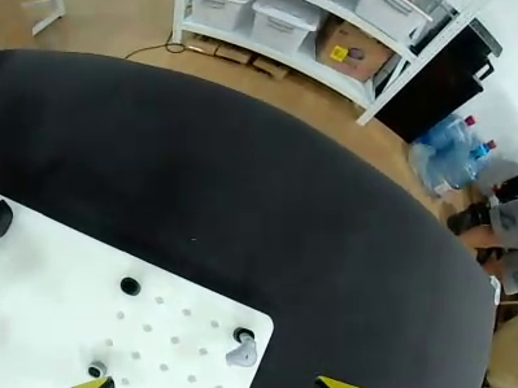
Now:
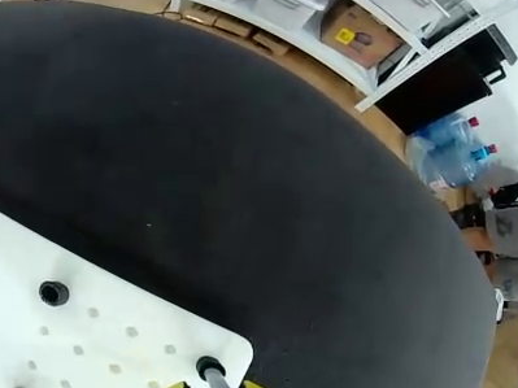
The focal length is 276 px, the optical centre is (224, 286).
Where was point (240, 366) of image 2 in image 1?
[265, 335]
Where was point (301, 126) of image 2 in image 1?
[298, 158]
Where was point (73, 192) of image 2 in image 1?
[137, 216]
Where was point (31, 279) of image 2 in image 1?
[110, 278]
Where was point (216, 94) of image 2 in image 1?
[232, 139]
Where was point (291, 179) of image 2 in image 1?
[293, 200]
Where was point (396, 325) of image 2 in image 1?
[389, 306]
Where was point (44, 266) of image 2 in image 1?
[120, 268]
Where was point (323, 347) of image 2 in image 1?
[328, 322]
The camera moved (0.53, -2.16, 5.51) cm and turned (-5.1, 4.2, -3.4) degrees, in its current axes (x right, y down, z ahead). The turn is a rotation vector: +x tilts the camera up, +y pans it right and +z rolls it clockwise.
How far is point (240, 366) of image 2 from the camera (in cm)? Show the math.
In image 1: (265, 335)
Lens distortion: small
Without the rotation = (265, 335) rotated by (5.1, -4.2, 3.4) degrees = (242, 311)
Disparity in y = 311 - 366 = -55 px
Pixels from centre = 311 - 286 = 25 px
Depth = (focal length * move down - pixels from centre * move ahead) / disparity = (276 * (-2.16) - 25 * 5.51) / (-55) = (-596.16 - 137.75) / (-55) = -733.91 / (-55) = 13.3 cm
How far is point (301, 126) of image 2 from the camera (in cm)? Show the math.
In image 1: (298, 158)
Lens distortion: too large to triangulate
Depth by eye ~ 15.3 cm
